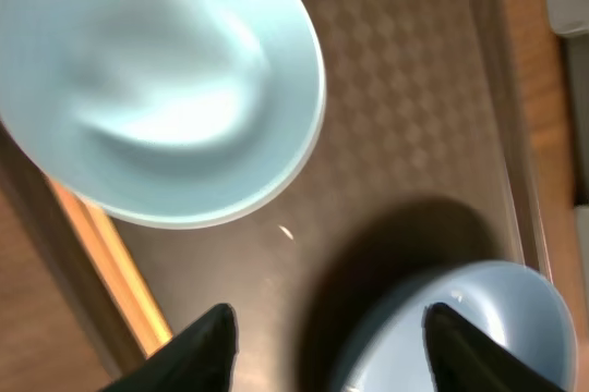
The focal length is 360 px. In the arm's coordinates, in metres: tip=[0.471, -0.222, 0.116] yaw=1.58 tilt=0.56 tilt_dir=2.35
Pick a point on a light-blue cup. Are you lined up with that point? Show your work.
Light-blue cup: at (156, 94)
Going straight down, the gripper lands at: (245, 239)
Gap right in the picture ≈ -0.043 m
Gap up in the picture ≈ 0.077 m
Picture right, in the arm's axes = (cos(yaw), sin(yaw)) = (cos(1.58), sin(1.58)) = (-0.009, 1.000)
Picture up, in the arm's axes = (-sin(yaw), cos(yaw)) = (-1.000, -0.009)
Move = gap right · picture right + gap up · picture up = -0.043 · (-0.009, 1.000) + 0.077 · (-1.000, -0.009) = (-0.077, -0.044) m
Goal = tip + move = (0.471, -0.222) + (-0.077, -0.044) = (0.394, -0.266) m
Length of the move = √((-0.077)² + (-0.044)²) = 0.089 m
Lined up (within 0.02 m)? 0.089 ≥ 0.02, so no
